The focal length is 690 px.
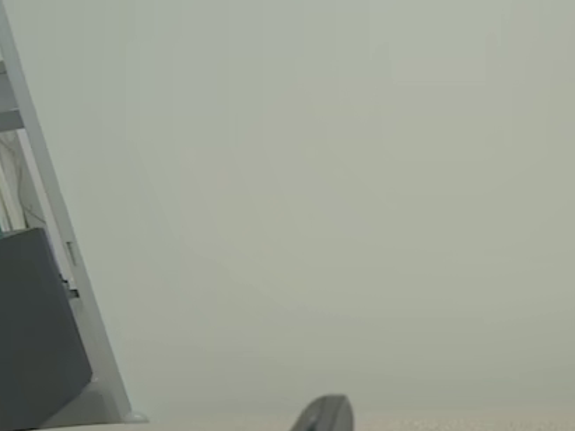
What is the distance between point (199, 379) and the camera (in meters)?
1.041

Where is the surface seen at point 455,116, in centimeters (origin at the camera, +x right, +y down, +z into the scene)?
(19.0, -11.5, 80.5)

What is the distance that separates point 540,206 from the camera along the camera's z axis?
0.776 m

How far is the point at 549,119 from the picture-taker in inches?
29.82

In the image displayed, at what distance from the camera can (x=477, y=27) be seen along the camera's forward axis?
778 millimetres

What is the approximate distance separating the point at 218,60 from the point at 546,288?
478 millimetres

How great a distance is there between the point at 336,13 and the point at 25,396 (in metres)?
1.468

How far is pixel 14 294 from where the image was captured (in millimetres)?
1976

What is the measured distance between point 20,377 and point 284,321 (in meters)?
1.196

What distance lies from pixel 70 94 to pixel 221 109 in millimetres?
213

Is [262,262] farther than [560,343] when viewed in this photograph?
Yes

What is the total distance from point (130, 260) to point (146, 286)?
0.128 feet

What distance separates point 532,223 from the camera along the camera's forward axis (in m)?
0.784

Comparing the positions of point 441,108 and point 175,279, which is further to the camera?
point 175,279

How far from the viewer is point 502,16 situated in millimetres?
765

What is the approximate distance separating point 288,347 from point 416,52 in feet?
1.374

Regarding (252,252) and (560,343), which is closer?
(560,343)

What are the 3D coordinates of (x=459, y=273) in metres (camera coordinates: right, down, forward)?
(0.206, 0.067, 0.836)

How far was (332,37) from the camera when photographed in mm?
855

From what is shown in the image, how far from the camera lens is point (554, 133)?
757 mm

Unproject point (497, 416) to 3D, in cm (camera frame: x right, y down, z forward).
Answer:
(16.1, 15.7, 51.6)
